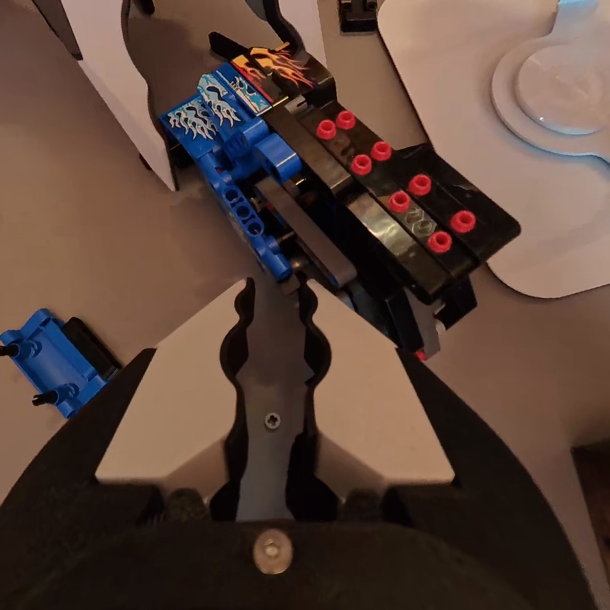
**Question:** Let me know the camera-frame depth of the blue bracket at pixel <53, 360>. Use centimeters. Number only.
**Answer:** 16.6

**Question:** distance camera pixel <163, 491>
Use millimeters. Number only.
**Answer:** 59

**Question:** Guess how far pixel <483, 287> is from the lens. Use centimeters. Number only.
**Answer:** 19.3

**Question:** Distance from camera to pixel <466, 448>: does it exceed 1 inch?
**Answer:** yes

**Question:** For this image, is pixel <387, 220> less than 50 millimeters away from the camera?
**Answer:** no

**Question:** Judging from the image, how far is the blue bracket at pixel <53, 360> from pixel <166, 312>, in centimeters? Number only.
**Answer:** 6.1

